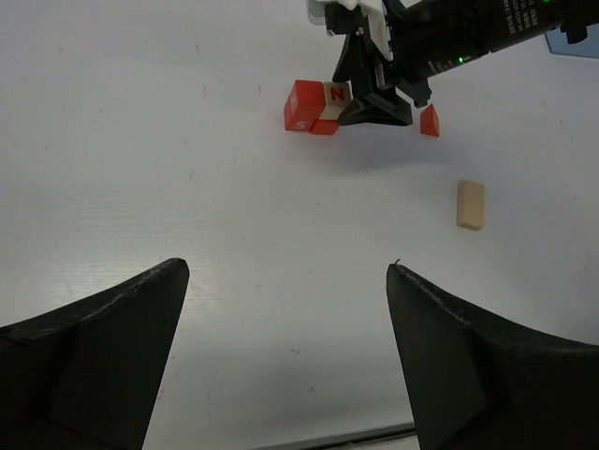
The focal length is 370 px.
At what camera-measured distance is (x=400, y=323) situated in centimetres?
12.7

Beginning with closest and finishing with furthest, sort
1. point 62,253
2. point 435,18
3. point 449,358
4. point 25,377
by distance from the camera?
point 25,377 < point 449,358 < point 435,18 < point 62,253

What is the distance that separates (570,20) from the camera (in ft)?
0.764

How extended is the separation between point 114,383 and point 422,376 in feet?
0.275

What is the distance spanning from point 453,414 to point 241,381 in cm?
30.2

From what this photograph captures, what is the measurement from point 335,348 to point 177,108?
31.0 centimetres

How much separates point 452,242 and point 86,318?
436mm

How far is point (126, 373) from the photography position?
10.1cm

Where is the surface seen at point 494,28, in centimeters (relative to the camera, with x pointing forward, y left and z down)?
(25.9, -13.9, -14.2)

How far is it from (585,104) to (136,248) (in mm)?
683

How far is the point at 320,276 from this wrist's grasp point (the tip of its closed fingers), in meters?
0.253

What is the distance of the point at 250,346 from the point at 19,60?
1.225 ft

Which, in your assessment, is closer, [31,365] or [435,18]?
[31,365]

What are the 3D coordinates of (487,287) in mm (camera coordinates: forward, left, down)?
(448, -230, 72)

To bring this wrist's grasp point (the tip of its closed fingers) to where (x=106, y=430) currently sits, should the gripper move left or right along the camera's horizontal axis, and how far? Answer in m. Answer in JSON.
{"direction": "left", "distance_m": 0.042}

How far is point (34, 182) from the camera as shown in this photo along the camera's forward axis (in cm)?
34.8

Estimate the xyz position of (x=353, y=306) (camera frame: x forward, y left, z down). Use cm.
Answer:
(39.9, -5.8, 8.4)

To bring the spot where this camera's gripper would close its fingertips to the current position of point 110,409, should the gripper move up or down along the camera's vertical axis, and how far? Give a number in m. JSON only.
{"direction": "down", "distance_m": 0.029}

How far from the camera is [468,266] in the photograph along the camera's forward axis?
0.448 metres

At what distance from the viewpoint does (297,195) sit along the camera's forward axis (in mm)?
414

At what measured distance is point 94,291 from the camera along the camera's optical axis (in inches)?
13.36

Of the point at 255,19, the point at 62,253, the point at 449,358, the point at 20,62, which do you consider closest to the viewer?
the point at 449,358

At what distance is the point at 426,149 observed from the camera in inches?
18.69

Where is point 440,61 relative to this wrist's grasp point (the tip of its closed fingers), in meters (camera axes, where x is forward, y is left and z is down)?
(0.140, -0.118, -0.149)

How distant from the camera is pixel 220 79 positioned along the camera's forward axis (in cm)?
42.5

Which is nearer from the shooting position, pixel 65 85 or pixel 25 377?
pixel 25 377

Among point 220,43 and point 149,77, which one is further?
point 220,43
